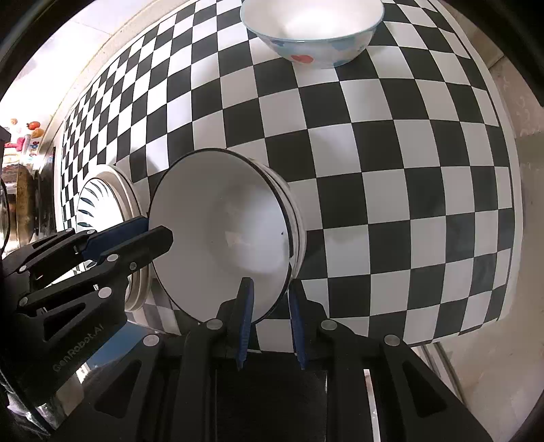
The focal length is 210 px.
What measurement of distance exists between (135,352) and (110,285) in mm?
44

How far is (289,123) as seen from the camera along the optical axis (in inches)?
6.00

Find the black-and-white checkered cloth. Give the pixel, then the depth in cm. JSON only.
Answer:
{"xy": [390, 169], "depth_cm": 13.6}

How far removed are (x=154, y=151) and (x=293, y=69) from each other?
0.548 feet

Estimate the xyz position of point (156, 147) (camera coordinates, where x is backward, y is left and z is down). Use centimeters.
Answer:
(-19.7, 12.6, -9.1)

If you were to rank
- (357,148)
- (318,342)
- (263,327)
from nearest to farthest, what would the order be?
(318,342) → (357,148) → (263,327)

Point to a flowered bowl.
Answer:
(313, 30)

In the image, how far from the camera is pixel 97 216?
0.23m

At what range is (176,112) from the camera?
18.2cm

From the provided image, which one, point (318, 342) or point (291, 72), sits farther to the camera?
point (291, 72)

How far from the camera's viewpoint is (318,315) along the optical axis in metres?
0.08

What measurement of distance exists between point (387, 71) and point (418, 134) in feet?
0.20

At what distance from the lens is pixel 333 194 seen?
15.3cm

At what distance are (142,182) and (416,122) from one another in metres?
0.28

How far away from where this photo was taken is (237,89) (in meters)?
0.16

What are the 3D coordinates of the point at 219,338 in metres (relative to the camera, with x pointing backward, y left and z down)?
(-0.069, 0.019, 0.040)

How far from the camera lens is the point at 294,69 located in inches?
5.59

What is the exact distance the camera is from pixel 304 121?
0.489 ft

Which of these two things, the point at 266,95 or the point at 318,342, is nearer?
the point at 318,342
